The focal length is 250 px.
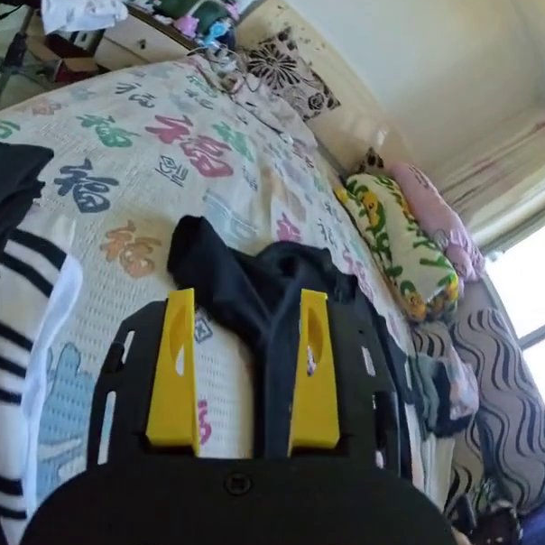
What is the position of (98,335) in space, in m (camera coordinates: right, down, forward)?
(-0.147, 0.052, 0.179)

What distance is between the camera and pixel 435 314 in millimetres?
1223

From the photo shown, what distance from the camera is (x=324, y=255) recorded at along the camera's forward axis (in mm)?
570

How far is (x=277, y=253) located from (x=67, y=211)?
319 millimetres

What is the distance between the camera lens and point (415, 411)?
2.356 ft

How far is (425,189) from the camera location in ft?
4.113

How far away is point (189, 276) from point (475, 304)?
1479mm

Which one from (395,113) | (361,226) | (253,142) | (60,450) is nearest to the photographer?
(60,450)

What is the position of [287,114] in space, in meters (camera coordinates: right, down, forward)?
(0.090, -0.801, 1.153)

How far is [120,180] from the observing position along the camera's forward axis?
0.904ft

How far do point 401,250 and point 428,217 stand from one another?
0.875 feet

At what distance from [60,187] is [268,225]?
359 millimetres

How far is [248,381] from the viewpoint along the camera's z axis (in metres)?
0.279

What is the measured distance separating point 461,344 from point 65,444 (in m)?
1.397

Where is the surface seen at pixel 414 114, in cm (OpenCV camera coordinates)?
(106.2, -115.9, 150.8)

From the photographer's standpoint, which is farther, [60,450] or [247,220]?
[247,220]

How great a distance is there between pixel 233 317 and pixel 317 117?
161.5 cm

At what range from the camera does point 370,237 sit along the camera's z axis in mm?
1207

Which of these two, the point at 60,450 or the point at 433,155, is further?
the point at 433,155

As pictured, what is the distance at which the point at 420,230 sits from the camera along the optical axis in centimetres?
116.7

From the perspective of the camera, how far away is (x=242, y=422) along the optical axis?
0.244m

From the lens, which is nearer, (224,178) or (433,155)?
(224,178)

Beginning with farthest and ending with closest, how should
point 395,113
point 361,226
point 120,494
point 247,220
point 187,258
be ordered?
point 395,113 > point 361,226 > point 247,220 > point 187,258 > point 120,494
